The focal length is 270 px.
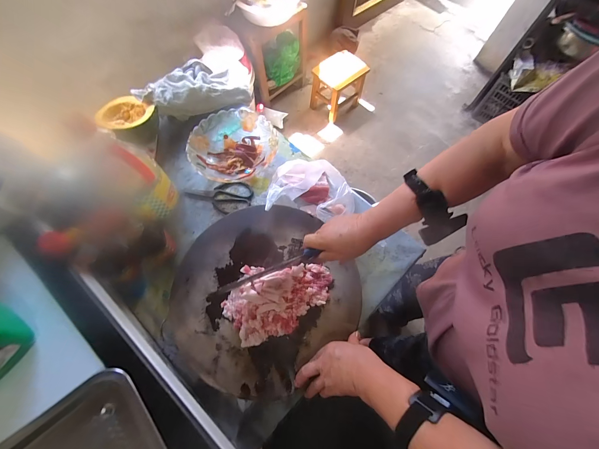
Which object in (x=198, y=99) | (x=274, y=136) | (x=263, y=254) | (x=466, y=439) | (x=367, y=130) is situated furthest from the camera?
(x=367, y=130)

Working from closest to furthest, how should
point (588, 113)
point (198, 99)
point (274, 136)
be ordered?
point (588, 113) < point (274, 136) < point (198, 99)

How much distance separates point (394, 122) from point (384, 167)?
14.99 inches

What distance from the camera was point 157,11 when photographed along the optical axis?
3.665 ft

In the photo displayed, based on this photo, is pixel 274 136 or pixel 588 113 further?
pixel 274 136

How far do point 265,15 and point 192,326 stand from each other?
138.4cm

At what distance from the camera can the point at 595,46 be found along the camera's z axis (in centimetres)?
126.3

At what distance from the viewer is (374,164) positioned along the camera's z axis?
1599 millimetres

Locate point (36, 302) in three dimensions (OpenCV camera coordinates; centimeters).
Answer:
(-43.2, 12.8, 44.3)

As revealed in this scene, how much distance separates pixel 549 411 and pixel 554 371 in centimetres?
2.7

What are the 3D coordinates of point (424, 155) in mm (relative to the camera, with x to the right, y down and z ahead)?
(772, -429, 1668)

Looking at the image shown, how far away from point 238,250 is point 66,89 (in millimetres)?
1029

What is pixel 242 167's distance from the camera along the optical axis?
2.339 feet

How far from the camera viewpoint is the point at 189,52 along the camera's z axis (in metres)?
1.26

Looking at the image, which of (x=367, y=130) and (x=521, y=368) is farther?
(x=367, y=130)

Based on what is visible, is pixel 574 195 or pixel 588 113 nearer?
pixel 574 195

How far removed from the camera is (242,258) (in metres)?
0.57

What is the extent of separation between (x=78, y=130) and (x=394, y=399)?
1376mm

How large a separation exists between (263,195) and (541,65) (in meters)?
1.80

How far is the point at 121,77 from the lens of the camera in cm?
112.8

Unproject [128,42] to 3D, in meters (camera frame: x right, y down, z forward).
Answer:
(-0.702, -0.747, 1.108)

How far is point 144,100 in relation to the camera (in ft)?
2.27

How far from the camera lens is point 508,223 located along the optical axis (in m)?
0.25
